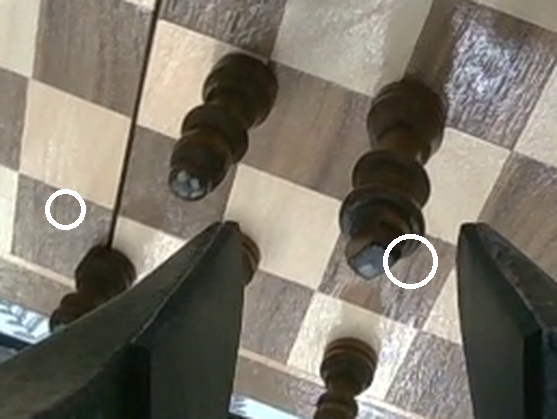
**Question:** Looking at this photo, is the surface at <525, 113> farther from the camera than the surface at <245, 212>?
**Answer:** Nope.

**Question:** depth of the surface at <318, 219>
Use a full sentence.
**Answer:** Relative to the camera, the surface at <318, 219> sits at a depth of 217 millimetres.

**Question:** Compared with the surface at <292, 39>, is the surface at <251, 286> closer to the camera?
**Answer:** Nope.

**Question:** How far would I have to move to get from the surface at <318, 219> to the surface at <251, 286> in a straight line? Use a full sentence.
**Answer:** The distance of the surface at <318, 219> from the surface at <251, 286> is about 32 millimetres.

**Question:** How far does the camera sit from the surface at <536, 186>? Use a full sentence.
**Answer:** The camera sees the surface at <536, 186> at a depth of 194 millimetres.

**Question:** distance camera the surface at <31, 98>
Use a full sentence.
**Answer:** Along the camera's viewing axis, the surface at <31, 98> is 220 millimetres out.

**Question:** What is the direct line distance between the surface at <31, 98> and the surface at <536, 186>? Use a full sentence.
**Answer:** From the surface at <31, 98> to the surface at <536, 186> it is 128 millimetres.

